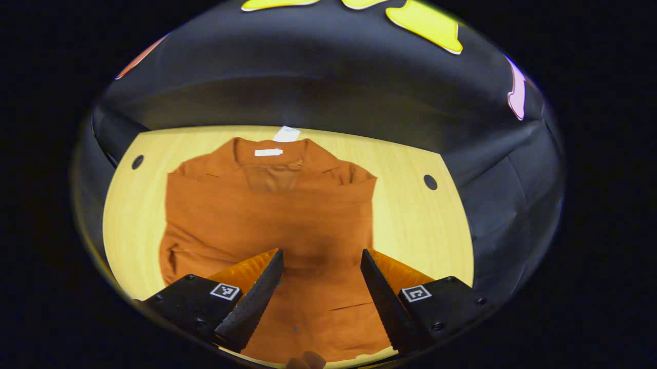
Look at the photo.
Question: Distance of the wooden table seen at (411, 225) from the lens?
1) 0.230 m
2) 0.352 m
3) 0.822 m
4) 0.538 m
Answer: 2

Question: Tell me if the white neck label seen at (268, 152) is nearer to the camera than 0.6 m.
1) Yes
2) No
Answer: 1

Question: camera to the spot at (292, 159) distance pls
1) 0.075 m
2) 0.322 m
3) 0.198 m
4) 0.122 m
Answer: 2

